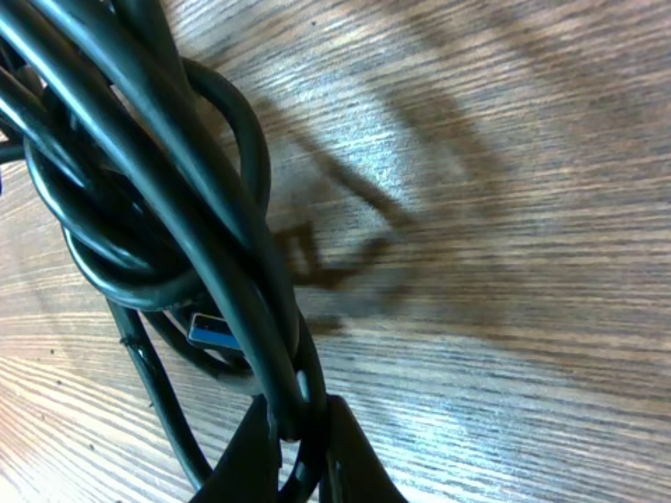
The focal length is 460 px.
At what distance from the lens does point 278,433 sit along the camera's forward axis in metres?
0.08

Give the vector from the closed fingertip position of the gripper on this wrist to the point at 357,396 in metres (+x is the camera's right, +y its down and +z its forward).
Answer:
(0.013, 0.007, 0.038)

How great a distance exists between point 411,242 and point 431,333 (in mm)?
23

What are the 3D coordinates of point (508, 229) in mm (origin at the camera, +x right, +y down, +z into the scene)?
(38, -5, 102)

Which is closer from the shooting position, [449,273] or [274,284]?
[274,284]

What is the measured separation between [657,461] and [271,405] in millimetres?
77

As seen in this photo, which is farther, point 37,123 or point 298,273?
point 298,273

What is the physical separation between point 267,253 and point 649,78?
75 millimetres

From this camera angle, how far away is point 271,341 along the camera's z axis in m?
0.07

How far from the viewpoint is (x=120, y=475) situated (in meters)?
0.23

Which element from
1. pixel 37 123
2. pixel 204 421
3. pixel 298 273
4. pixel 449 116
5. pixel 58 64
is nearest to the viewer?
pixel 58 64

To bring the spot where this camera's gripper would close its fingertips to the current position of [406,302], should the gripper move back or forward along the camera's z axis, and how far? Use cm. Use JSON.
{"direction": "forward", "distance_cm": 2.4}

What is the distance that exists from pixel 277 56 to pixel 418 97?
47 millimetres

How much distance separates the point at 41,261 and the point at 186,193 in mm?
234

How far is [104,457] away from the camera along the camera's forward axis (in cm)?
23.7

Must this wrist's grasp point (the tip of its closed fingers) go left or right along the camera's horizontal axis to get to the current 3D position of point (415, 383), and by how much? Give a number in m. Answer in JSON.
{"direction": "right", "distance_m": 0.028}

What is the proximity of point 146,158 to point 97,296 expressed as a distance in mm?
180

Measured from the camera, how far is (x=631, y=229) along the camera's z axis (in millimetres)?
89

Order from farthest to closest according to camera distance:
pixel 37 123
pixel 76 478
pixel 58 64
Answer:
pixel 76 478 > pixel 37 123 > pixel 58 64

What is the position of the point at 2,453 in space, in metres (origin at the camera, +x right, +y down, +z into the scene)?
(-0.271, 0.164, 0.347)

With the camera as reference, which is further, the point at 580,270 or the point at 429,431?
the point at 429,431

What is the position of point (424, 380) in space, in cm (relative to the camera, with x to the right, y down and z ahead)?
(2.3, 3.3, 11.9)

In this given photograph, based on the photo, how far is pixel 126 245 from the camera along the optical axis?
0.09 meters

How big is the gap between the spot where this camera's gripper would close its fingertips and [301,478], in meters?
0.01

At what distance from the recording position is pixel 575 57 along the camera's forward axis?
0.09 m

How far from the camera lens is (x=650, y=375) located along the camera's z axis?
0.300 feet

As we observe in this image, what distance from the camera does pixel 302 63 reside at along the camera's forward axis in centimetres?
12.6
